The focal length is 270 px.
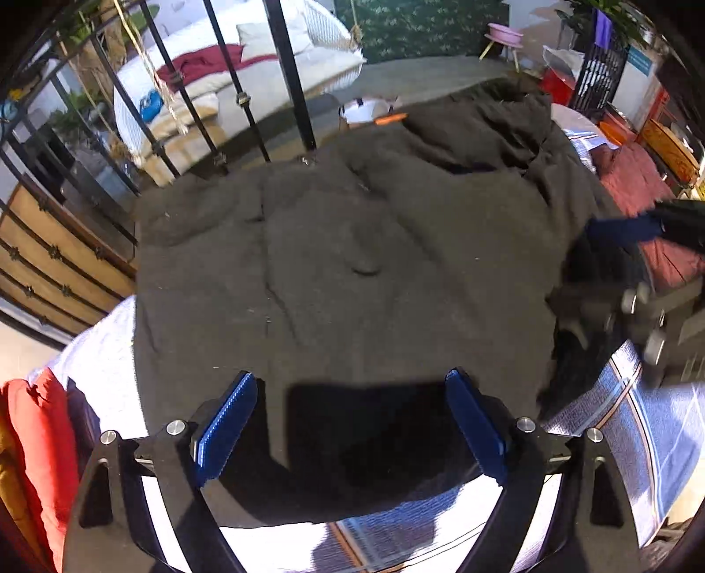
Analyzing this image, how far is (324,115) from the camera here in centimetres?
116.0

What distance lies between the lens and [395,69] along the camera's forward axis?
1561 mm

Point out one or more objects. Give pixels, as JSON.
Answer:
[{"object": "bed", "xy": [651, 423]}, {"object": "dark coat", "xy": [344, 273]}]

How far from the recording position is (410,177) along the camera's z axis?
16.6cm

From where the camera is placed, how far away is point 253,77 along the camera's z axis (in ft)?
2.731

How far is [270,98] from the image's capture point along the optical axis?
86.9cm

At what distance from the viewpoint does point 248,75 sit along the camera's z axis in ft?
2.713
